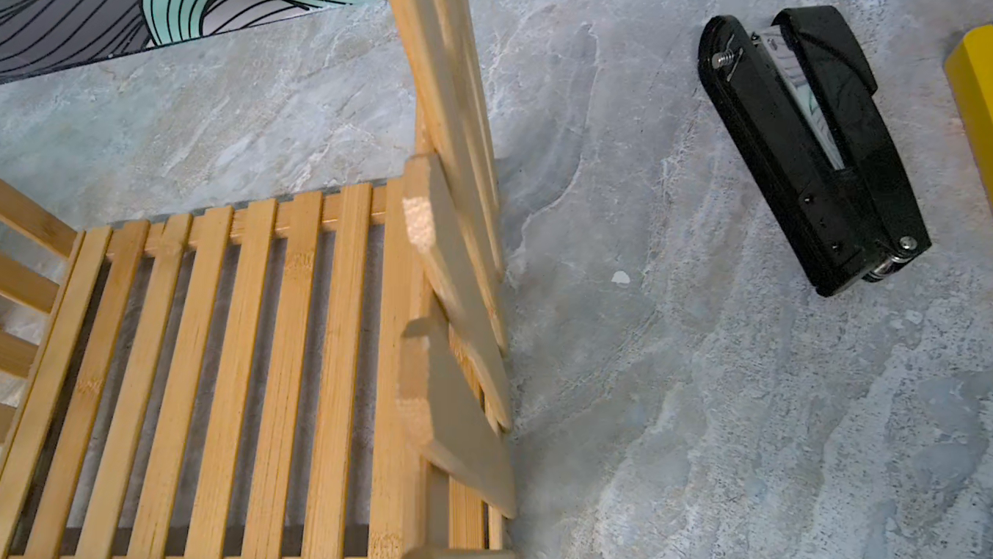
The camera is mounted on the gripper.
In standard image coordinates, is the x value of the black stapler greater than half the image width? yes
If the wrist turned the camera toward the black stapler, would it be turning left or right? right
